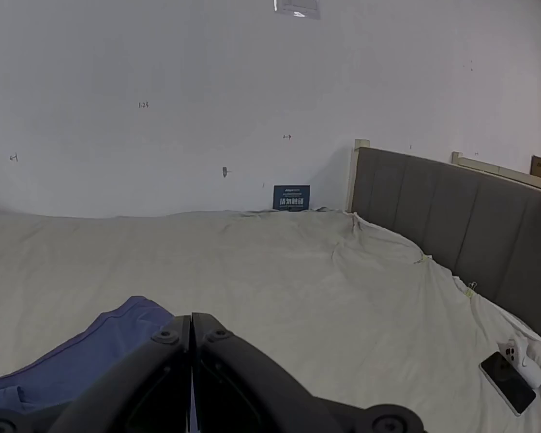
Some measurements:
* **the point at (10, 170) distance from lens (cm):** 83.8
* **range to the point at (145, 379) (cm):** 6.1
* **the point at (252, 152) camera range (cm):** 115.7
* **the point at (8, 203) depth from viewpoint (cm):** 87.4
* **camera-to-point at (398, 60) distance (cm):** 122.0
